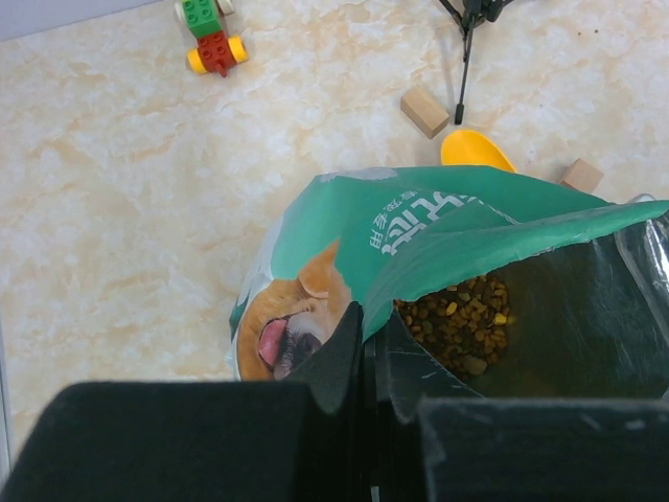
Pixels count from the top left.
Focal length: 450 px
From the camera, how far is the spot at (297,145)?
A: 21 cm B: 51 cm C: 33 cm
B
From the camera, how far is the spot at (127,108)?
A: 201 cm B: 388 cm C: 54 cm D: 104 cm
C
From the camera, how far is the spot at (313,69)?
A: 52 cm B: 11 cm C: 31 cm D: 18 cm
A
